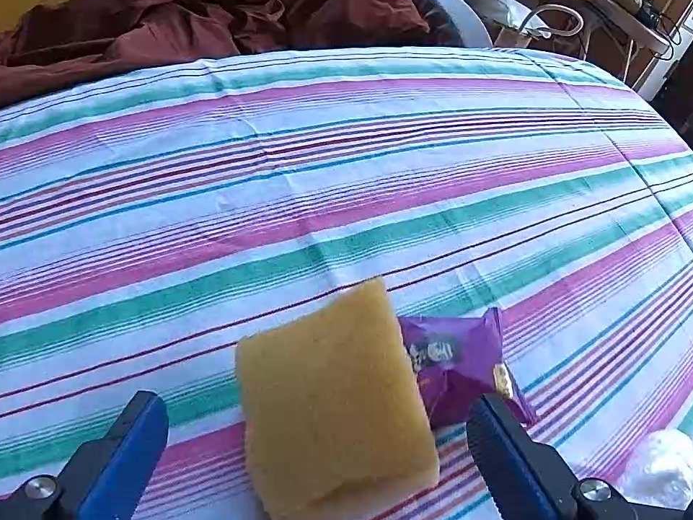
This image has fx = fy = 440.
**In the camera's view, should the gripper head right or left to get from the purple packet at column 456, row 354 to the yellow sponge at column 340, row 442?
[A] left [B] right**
[A] left

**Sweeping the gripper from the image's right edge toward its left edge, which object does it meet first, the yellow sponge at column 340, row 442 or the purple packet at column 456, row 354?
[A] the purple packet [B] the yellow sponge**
[A] the purple packet

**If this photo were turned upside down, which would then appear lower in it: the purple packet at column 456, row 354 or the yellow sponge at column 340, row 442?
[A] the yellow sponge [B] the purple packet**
[B] the purple packet

